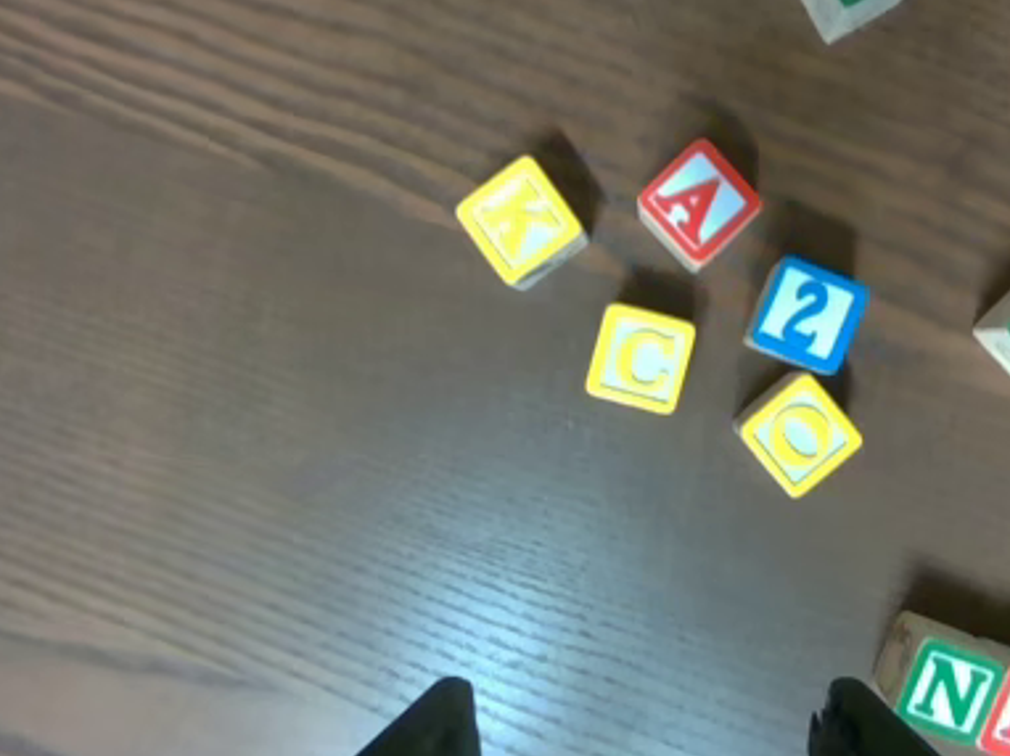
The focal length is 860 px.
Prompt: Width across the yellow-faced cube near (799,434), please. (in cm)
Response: Approximately 3.0 centimeters.

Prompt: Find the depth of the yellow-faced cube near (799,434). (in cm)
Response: 27.6 centimeters or so.

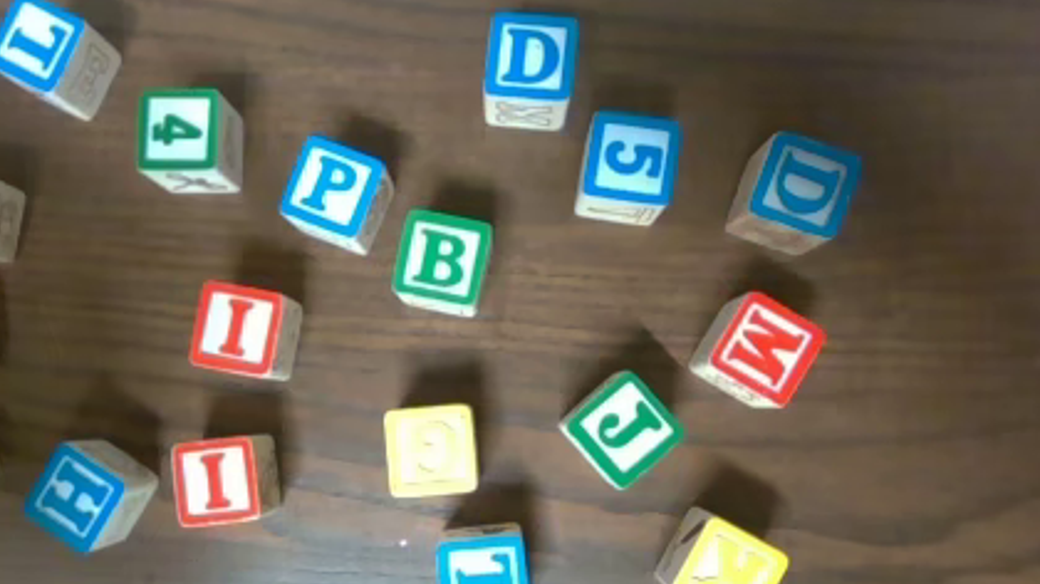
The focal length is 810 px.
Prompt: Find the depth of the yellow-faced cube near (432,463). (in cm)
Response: 27.9 centimeters or so.

